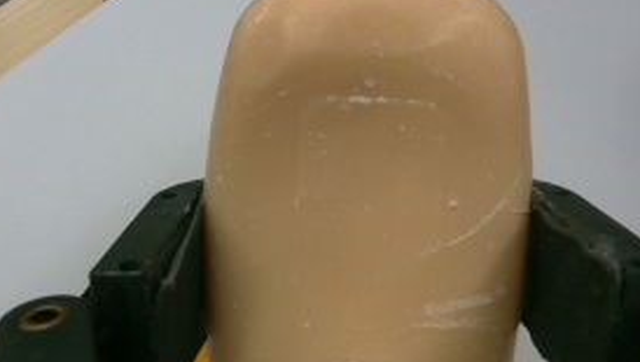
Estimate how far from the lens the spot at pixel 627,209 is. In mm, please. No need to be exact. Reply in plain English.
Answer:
Maybe 229 millimeters.
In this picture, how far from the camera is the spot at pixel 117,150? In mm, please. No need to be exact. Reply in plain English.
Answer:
It's roughly 246 millimeters from the lens.
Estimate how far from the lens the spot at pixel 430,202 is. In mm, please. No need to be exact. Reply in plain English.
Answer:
Around 79 millimeters.
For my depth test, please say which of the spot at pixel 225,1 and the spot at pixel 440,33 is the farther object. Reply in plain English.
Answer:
The spot at pixel 225,1, it's more distant.
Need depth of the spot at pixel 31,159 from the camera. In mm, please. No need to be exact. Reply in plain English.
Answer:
Roughly 242 millimeters.
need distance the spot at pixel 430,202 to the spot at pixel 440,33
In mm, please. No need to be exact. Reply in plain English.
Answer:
That's roughly 26 millimeters.
